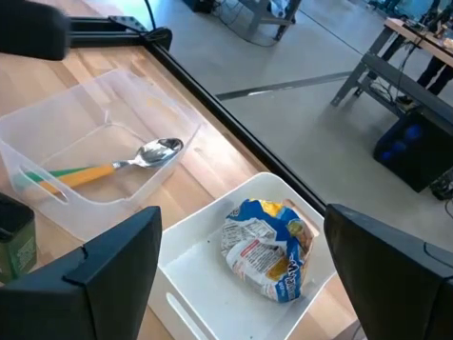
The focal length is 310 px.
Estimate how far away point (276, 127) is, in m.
2.330
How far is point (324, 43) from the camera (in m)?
4.194
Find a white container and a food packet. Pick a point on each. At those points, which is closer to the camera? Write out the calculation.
White container: at (86, 129), depth ≈ 42.0 cm
Food packet: at (267, 236), depth ≈ 30.7 cm
Comparison: 30.7 < 42.0
Closer to the camera: food packet
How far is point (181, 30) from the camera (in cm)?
289.8
